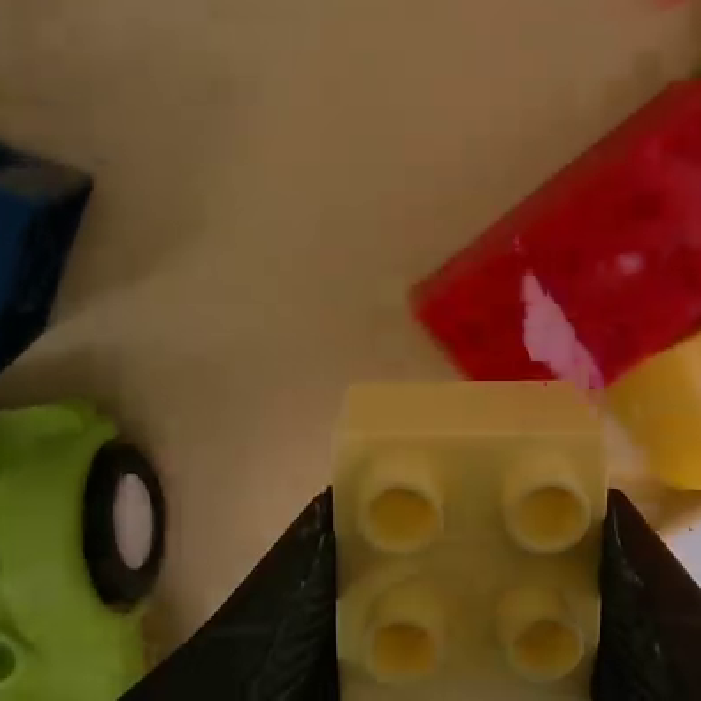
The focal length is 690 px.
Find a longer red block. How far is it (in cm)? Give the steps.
Position in the image: (678, 206)
Edges: (553, 177), (679, 337)
Apparent size = sqrt((679 - 553)^2 + (337 - 177)^2) = 204 px
Physical size: about 3.7 cm
Depth = focal length * physical size / apparent size = 690 * 3.7 / 204 = 12.5 cm
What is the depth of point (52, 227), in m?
0.112
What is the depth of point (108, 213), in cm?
12.8
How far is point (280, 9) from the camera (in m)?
0.124
